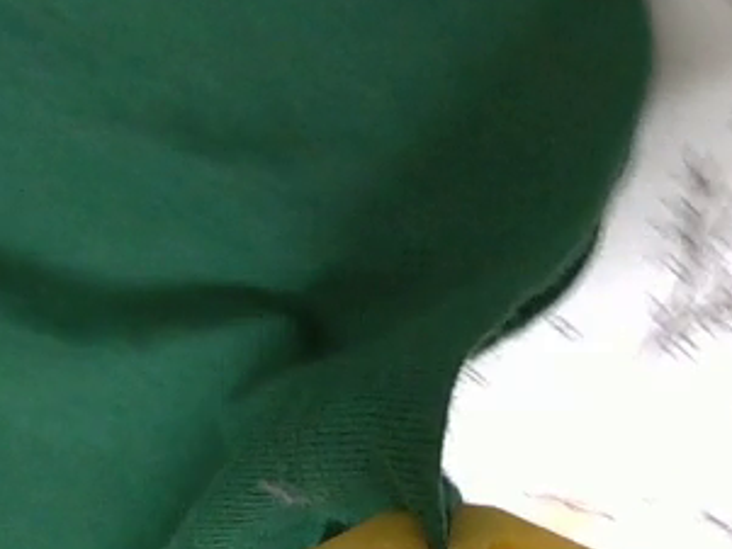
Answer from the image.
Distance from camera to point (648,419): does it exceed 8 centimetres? Yes.
